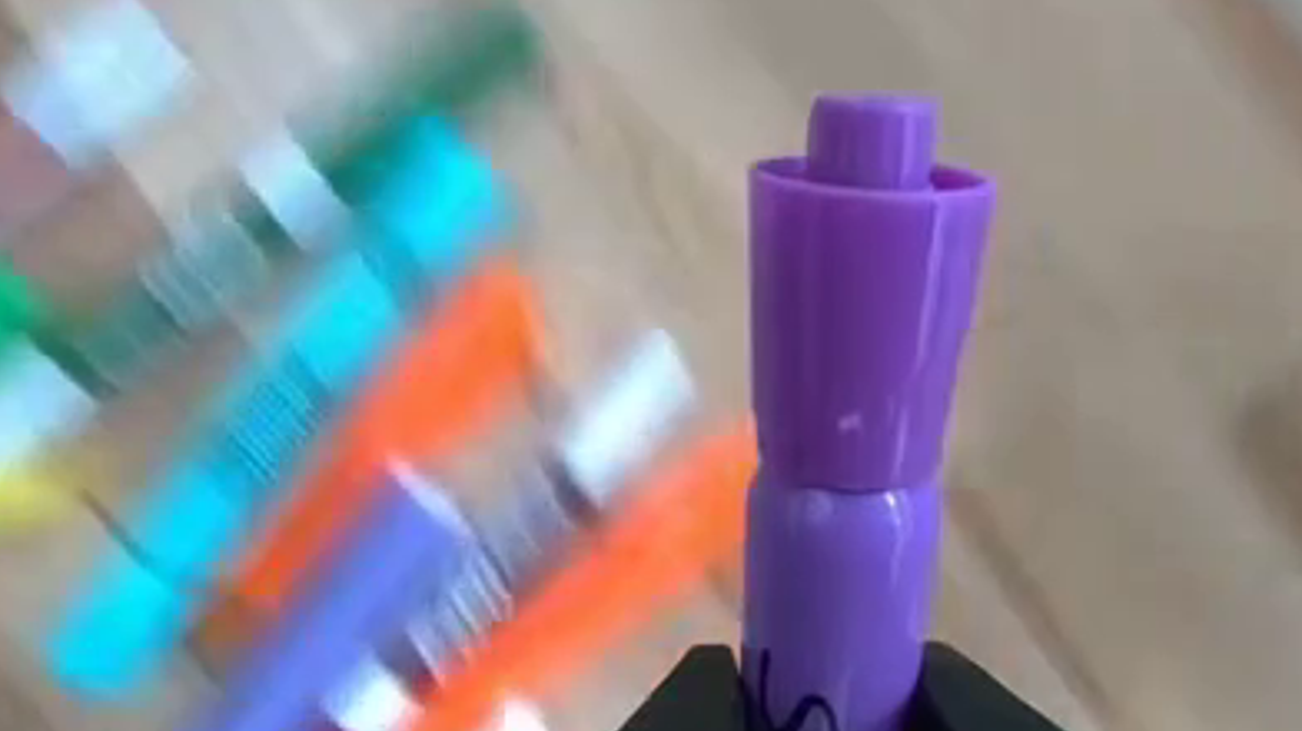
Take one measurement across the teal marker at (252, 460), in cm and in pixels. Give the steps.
Actual span ≈ 12.1 cm
Opposite edges: (85, 693), (474, 154)
Apparent span = sqrt((474 - 85)^2 + (693 - 154)^2) = 665 px
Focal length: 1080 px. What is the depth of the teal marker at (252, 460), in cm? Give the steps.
Distance from the camera = focal length * actual span / apparent span = 1080 * 12.1 / 665 = 19.7 cm
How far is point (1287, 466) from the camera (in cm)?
19.4
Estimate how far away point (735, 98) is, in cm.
19.9
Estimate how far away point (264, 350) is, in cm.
19.9
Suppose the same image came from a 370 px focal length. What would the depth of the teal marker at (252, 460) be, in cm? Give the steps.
Distance from the camera = focal length * actual span / apparent span = 370 * 12.1 / 665 = 6.7 cm
